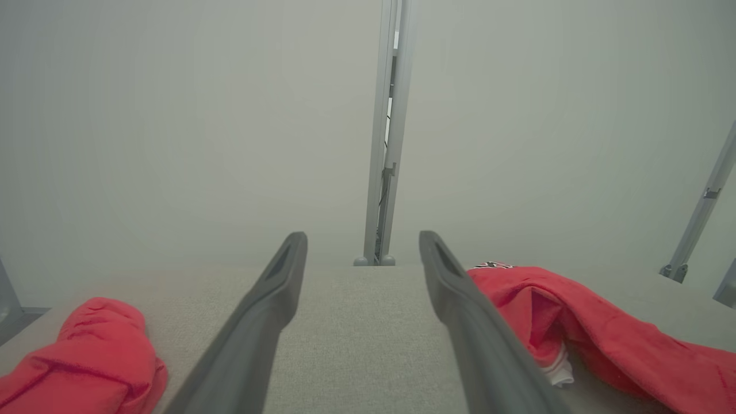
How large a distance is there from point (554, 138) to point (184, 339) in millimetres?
851

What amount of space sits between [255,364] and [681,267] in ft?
4.471

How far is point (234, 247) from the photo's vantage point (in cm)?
70.8

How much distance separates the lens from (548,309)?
9.44 inches

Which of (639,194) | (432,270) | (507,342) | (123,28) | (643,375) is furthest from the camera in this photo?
(639,194)

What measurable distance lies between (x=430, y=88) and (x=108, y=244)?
848mm

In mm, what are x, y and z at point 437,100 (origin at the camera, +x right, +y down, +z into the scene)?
(162, -227, 667)

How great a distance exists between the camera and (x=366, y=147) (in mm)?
673

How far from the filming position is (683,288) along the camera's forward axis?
0.491 metres

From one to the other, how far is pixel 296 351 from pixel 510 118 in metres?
0.686

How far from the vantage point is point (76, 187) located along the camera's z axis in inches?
24.01

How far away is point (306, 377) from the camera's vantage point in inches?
10.02

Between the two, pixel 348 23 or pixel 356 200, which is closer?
pixel 348 23

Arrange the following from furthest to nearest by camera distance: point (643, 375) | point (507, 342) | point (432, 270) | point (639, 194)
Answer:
1. point (639, 194)
2. point (643, 375)
3. point (432, 270)
4. point (507, 342)

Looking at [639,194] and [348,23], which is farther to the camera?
[639,194]

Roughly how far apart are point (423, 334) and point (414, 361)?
4.2 centimetres

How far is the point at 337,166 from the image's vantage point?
678mm

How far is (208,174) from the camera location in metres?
0.644

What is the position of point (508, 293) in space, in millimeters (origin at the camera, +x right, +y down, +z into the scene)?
(128, 88, 259)

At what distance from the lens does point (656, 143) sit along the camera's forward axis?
2.485ft

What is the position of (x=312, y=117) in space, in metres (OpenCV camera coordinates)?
(-0.122, -0.179, 0.635)

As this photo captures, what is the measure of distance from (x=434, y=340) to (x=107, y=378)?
28.6 centimetres

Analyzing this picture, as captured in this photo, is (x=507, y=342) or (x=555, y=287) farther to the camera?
(x=555, y=287)
